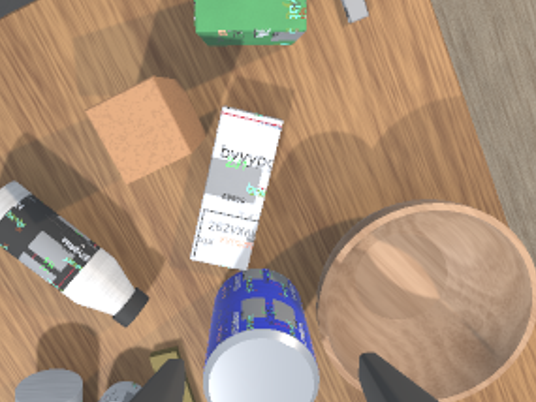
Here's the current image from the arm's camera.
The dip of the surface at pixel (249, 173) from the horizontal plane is 0°.
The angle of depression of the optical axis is 76°.
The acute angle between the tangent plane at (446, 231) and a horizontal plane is 43°.
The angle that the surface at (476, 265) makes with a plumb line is 44°.
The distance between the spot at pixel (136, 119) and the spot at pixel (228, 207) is 12.0 centimeters.
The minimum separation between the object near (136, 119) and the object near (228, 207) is 0.8 centimeters.
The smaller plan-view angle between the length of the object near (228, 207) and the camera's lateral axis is 77°.
